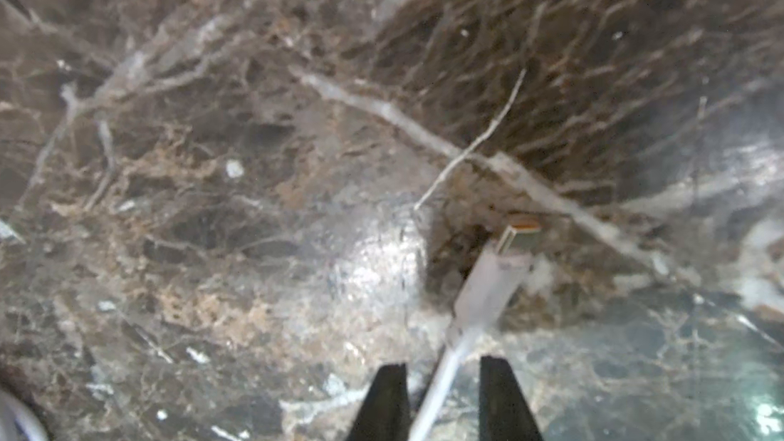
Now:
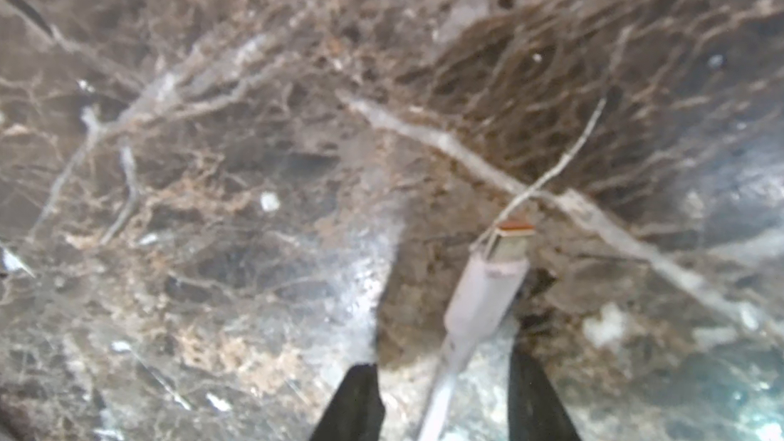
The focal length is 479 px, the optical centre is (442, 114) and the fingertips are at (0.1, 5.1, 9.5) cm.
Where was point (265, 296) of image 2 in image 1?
[235, 255]
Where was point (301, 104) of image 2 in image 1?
[258, 78]
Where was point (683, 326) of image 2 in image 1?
[604, 274]
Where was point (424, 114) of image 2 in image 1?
[368, 85]
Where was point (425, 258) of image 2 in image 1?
[375, 217]
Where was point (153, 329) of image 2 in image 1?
[135, 289]
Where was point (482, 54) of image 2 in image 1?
[416, 30]
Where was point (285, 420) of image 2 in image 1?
[259, 370]
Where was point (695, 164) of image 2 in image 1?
[606, 127]
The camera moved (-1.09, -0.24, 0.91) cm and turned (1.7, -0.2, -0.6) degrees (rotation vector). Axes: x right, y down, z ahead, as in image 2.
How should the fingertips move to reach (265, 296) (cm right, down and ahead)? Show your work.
Same point in image 1: (235, 255)
Lens distortion: small
With the camera's turn undone = (235, 255) rotated by (-1.7, 0.2, 0.6) degrees = (234, 268)
Shift in x = 234 - 265 = -31 px
Pixels from centre = 234 - 442 = -208 px
Depth = (focal length * move right - pixels from centre * move ahead) / shift = (479 * (-1.09) - (-208) * 0.91) / (-31) = (-522.11 - (-189.28)) / (-31) = -332.83 / (-31) = 10.7 cm
Right of the camera: about -4.0 cm
Down from the camera: about 3.8 cm
From the fingertips = (right, down, depth) - fingertips = (-4.0, 3.8, 10.7) - (0.1, 5.1, 9.5) = (-4.1, -1.3, 1.2) cm
Between the fingers? no
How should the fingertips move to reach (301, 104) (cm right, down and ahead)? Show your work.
Same point in image 1: (258, 78)
Lens distortion: small
With the camera's turn undone = (258, 78) rotated by (-1.7, 0.2, 0.6) degrees = (261, 90)
Shift in x = 261 - 301 = -40 px
Pixels from centre = 261 - 442 = -181 px
Depth = (focal length * move right - pixels from centre * move ahead) / shift = (479 * (-1.09) - (-181) * 0.91) / (-40) = (-522.11 - (-164.71)) / (-40) = -357.4 / (-40) = 8.9 cm
Right of the camera = (x - centre x) * depth / focal length = (301 - 442) * 8.9 / 479 = -2.6 cm
Down from the camera = (y - centre y) * depth / focal length = (104 - 114) * 8.9 / 479 = -0.2 cm
From the fingertips = (right, down, depth) - fingertips = (-2.6, -0.2, 8.9) - (0.1, 5.1, 9.5) = (-2.7, -5.3, -0.6) cm
Between the fingers? no
